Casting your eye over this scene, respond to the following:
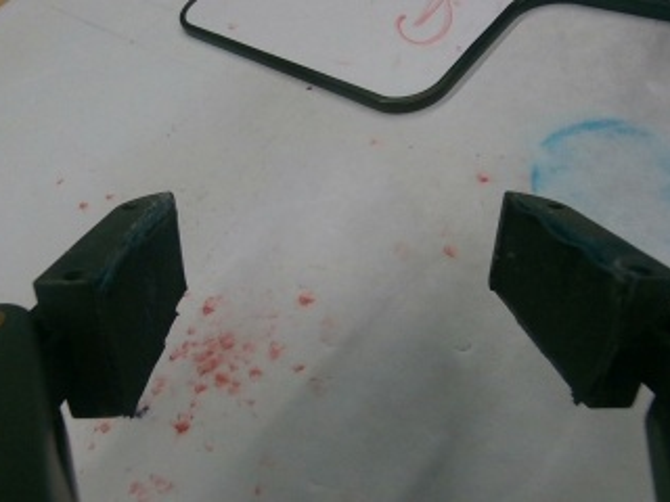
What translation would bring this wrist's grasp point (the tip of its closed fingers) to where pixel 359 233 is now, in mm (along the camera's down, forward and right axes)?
(-1, 40, 8)

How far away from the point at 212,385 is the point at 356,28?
6.22 inches

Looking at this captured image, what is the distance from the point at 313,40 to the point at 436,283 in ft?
0.420

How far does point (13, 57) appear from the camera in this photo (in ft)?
0.875

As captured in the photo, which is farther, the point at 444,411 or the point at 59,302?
the point at 444,411

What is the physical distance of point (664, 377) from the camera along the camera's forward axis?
7.2cm

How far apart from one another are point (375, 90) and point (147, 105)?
110 mm

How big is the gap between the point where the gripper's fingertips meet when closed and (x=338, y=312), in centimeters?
3.6

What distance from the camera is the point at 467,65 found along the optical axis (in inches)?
6.80

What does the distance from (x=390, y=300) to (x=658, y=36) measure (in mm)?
134

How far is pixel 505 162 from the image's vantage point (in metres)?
0.150

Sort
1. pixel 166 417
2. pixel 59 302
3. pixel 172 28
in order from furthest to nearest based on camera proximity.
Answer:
pixel 172 28 > pixel 166 417 > pixel 59 302

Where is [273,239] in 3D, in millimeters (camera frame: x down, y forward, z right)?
(-4, 154, -21)

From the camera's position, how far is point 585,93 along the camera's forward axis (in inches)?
6.17

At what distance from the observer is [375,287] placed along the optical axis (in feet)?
0.449

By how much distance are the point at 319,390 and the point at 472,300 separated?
49 millimetres

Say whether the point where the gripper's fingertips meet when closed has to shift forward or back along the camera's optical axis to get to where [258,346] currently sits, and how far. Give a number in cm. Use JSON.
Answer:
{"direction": "forward", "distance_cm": 2.7}

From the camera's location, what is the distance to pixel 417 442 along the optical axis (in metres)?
0.112

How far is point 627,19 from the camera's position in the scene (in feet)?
0.555

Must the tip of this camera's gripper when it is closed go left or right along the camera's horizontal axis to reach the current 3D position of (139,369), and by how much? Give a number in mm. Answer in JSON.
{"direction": "left", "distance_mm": 36}

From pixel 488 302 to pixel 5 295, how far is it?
173mm

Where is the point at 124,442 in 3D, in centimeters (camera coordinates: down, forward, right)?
(5.6, 12.8, -6.1)

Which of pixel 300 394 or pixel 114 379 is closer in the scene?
pixel 114 379

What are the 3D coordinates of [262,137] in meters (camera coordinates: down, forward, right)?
(-0.046, 0.181, -0.029)

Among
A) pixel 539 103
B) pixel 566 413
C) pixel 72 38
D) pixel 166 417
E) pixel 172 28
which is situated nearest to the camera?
pixel 566 413

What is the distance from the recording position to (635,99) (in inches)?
5.94

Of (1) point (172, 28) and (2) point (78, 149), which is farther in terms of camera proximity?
(1) point (172, 28)
